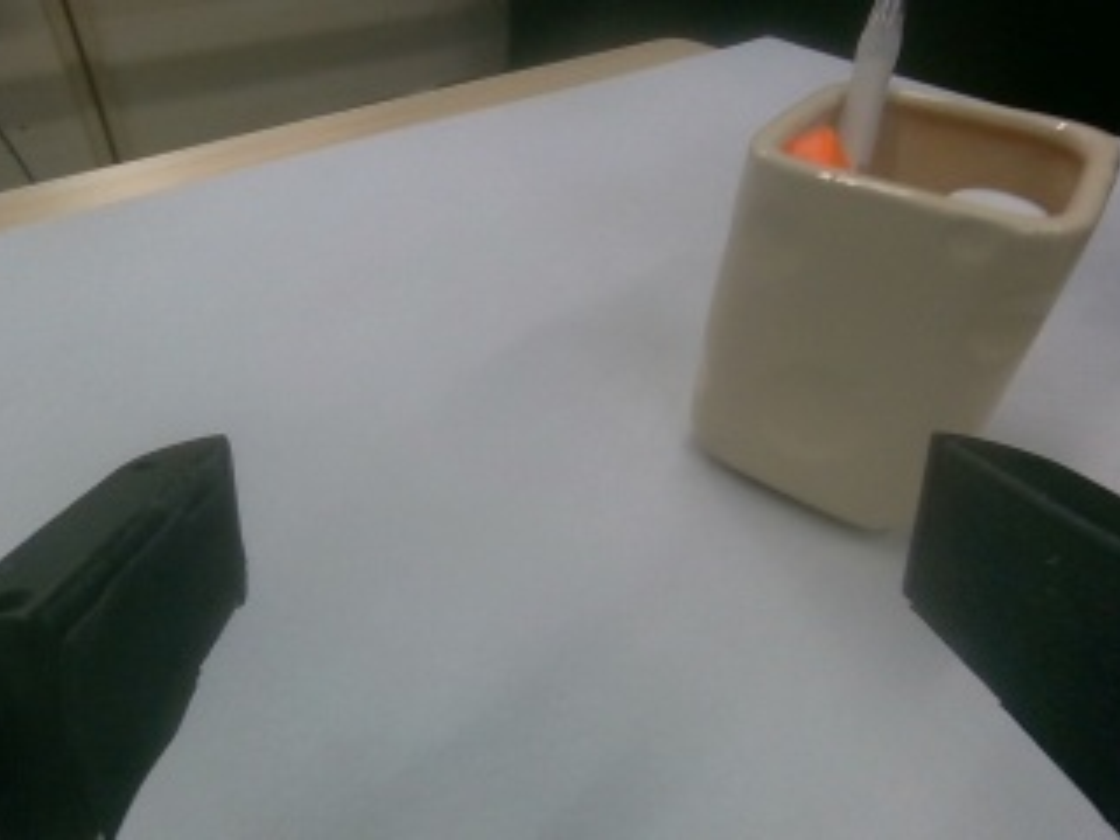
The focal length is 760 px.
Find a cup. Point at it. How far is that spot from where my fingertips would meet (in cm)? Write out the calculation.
Where the fingertips would meet: at (565, 470), depth ≈ 11.4 cm
Cup: at (894, 295), depth ≈ 18.5 cm
Ahead = object depth − fingertip depth = 18.5 − 11.4 = 7.1 cm
Right of the fingertips ≈ 8.6 cm
Down from the fingertips ≈ -3.8 cm
Distance = √(ahead² + right² + down²) = √(7.1² + 8.6² + (-3.8)²) = 11.8 cm
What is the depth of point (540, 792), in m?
0.18
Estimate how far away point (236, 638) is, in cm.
20.9
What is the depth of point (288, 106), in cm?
157.3
